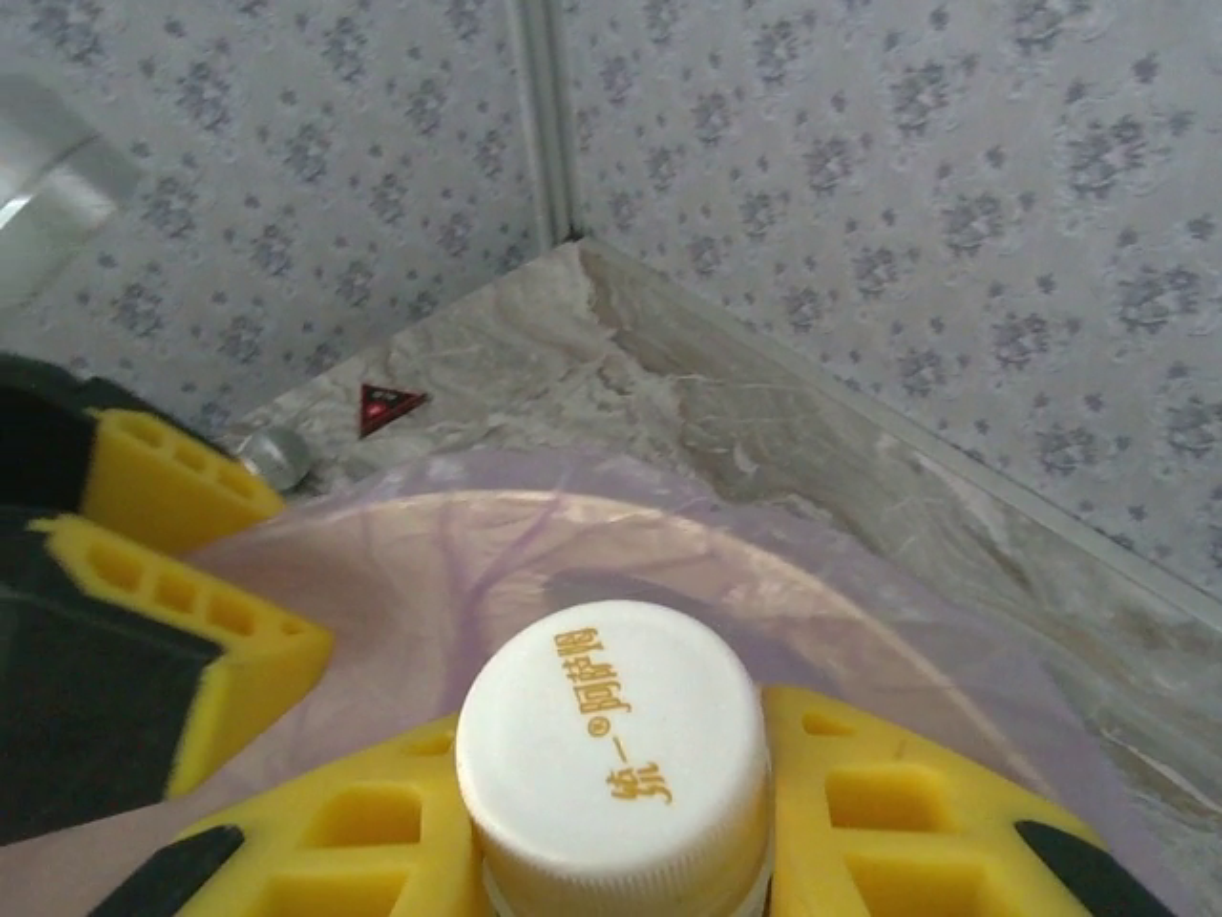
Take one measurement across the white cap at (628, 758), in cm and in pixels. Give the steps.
True size ≈ 2.8 cm
Endpoints: (457, 758), (766, 758)
Apparent size = 766 - 457 = 309 px
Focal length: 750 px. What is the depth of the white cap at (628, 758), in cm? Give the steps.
Distance from the camera = focal length · true size / apparent size = 750 · 2.8 / 309 = 6.8 cm
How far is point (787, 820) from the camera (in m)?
0.06
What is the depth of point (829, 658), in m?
0.17
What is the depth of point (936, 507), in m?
0.54
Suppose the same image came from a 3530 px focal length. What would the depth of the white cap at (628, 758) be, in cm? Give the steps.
Distance from the camera = focal length · true size / apparent size = 3530 · 2.8 / 309 = 32.0 cm
